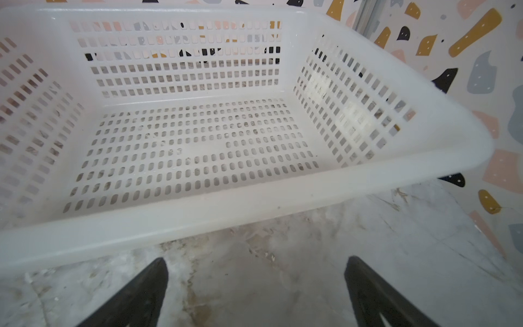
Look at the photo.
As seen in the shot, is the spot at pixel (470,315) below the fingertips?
Yes.

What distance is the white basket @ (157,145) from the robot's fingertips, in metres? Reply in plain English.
Looks like 0.180 m.

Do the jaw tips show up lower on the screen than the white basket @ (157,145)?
Yes.

